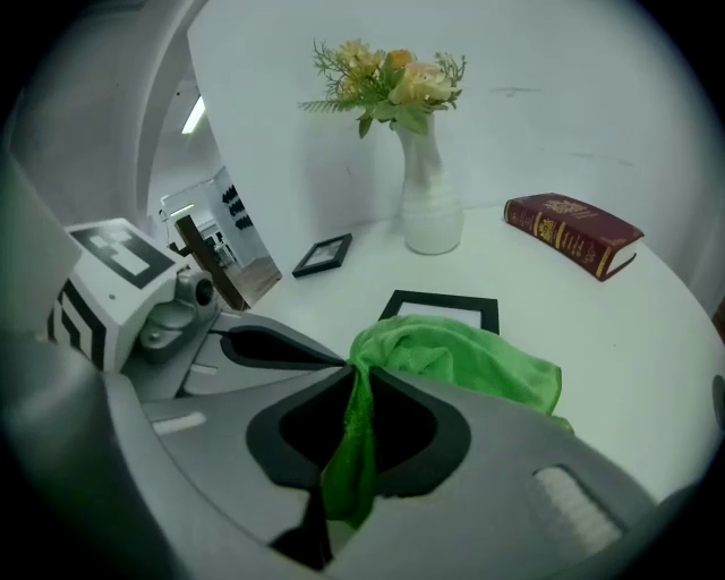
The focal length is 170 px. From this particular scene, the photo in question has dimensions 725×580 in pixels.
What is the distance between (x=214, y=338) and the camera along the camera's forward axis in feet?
0.29

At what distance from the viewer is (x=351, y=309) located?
22.1 cm

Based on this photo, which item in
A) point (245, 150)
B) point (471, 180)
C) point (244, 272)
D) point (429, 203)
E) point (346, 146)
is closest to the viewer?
point (429, 203)

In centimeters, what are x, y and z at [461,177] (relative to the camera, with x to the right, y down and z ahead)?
(24.3, -26.5, 34.9)

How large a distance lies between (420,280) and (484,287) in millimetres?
81

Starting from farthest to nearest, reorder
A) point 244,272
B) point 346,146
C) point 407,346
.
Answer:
point 244,272
point 346,146
point 407,346

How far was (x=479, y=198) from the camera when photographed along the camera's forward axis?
360mm

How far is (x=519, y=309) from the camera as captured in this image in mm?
137

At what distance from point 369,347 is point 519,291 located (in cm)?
17.8

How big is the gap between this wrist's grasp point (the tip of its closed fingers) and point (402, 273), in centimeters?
17.3

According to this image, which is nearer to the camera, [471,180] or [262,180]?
[471,180]

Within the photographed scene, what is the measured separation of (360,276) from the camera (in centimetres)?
27.9

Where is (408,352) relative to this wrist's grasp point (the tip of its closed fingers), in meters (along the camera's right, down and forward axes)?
(0.038, -0.006, 0.004)

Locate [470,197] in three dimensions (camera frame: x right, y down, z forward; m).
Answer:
(0.273, -0.221, 0.368)

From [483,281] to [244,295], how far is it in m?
3.15

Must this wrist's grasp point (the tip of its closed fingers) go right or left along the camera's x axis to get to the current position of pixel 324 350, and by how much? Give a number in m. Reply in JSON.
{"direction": "left", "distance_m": 0.023}

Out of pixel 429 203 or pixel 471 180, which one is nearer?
pixel 429 203

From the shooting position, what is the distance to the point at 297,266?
37.2 cm

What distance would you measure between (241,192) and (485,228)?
880mm

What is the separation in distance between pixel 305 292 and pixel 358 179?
359mm

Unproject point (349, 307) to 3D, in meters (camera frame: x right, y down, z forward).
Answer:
(-0.019, 0.031, 0.226)

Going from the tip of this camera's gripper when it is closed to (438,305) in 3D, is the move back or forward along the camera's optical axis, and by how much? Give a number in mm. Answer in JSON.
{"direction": "forward", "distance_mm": 60}

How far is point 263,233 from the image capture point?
70.5 centimetres

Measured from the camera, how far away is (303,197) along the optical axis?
0.53 m

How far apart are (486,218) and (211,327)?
0.47m

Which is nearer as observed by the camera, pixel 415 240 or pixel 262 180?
pixel 415 240

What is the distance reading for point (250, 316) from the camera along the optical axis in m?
0.12
